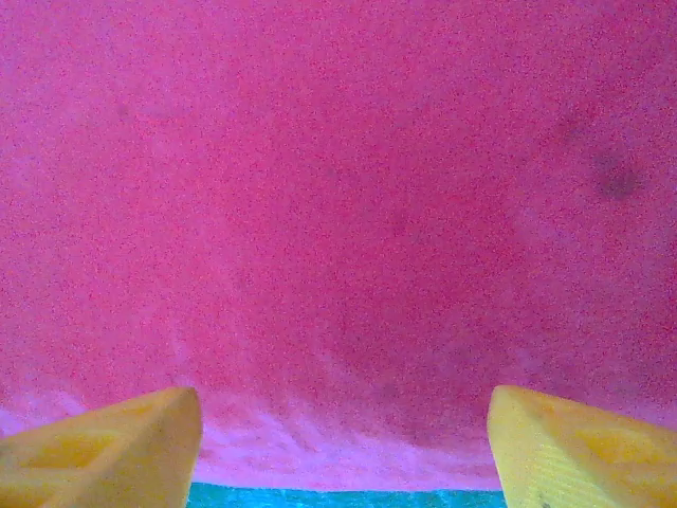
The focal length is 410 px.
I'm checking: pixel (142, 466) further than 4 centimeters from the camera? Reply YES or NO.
YES
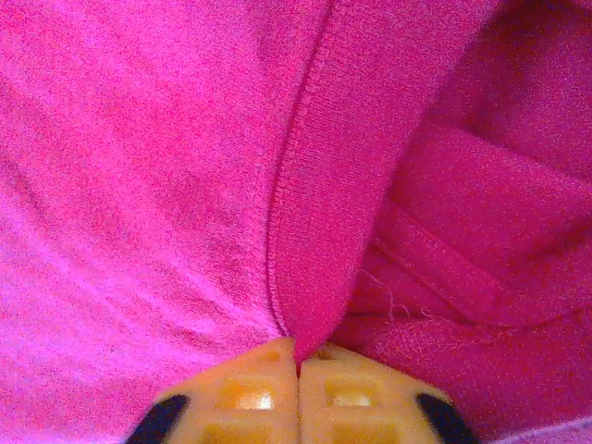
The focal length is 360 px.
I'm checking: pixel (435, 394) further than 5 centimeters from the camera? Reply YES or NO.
YES
